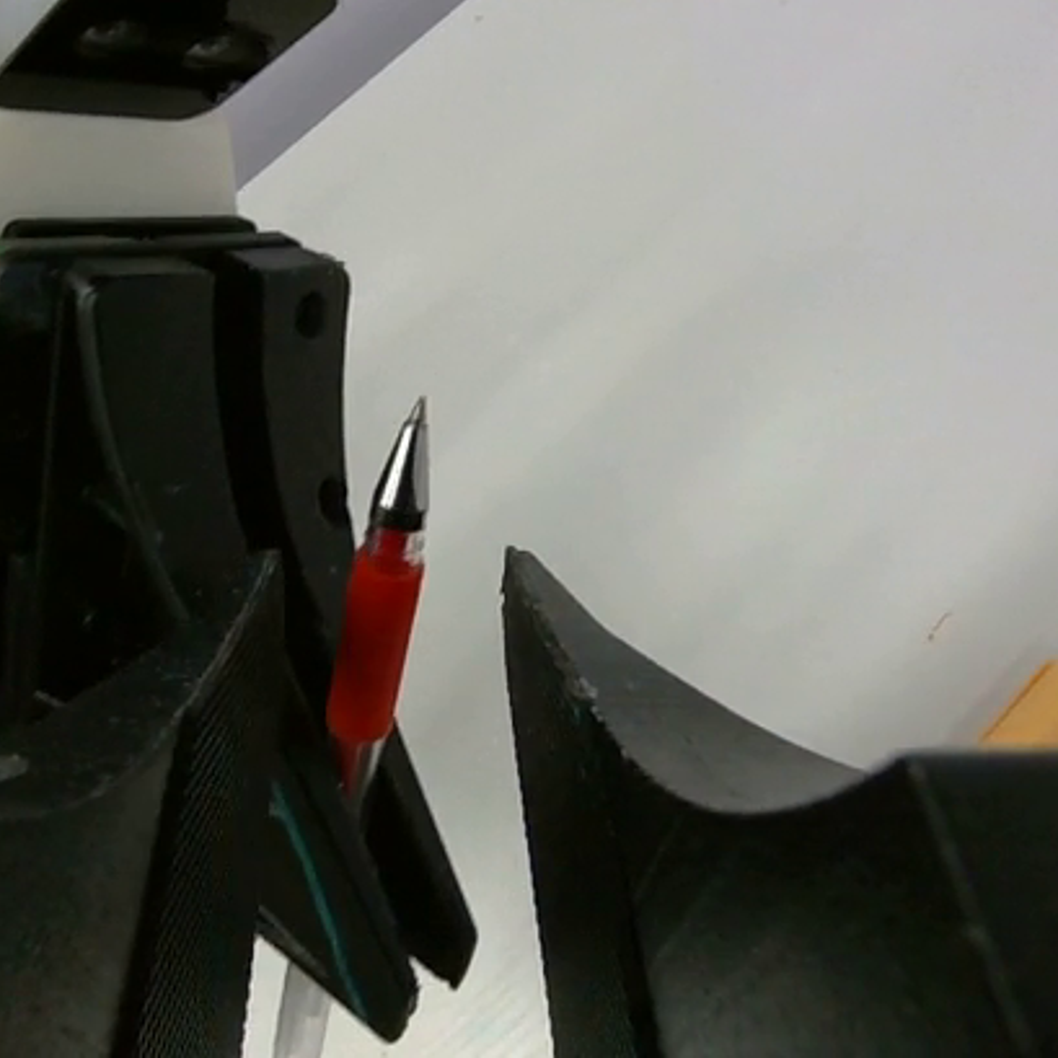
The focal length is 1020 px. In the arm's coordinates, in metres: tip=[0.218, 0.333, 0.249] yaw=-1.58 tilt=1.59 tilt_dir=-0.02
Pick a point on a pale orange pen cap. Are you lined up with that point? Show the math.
Pale orange pen cap: pixel (1056, 702)
Where the gripper would land if lowered straight down: (390, 580)
Gap right in the picture ≈ 0.126 m
Gap up in the picture ≈ 0.055 m (as if seen from straight overhead; perspective puts the point's pixel below the landing spot)
Picture right, in the arm's axes = (cos(yaw), sin(yaw)) = (cos(-1.58), sin(-1.58)) = (-0.009, -1.000)
Picture up, in the arm's axes = (-sin(yaw), cos(yaw)) = (1.000, -0.009)
Move = gap right × picture right + gap up × picture up = 0.126 × (-0.009, -1.000) + 0.055 × (1.000, -0.009) = (0.054, -0.126) m
Goal = tip + move = (0.218, 0.333) + (0.054, -0.126) = (0.272, 0.207) m
Length of the move = √(0.054² + (-0.126)²) = 0.137 m
Lined up (within 0.02 m)? 0.137 ≥ 0.02, so no
